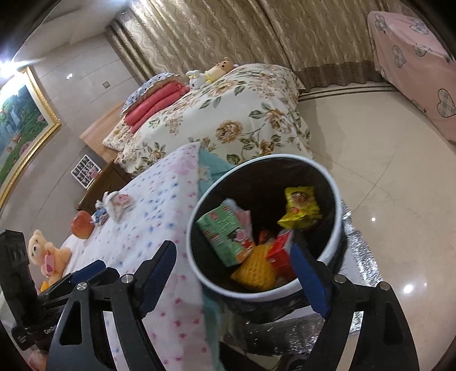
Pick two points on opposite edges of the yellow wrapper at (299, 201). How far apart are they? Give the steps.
Actual span ≈ 6.2 cm
Opposite edges: (299, 186), (299, 229)
Span in pixels = 229 − 186 = 43 px
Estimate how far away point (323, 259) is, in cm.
13.2
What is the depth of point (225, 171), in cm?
51.6
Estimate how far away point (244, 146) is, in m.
0.88
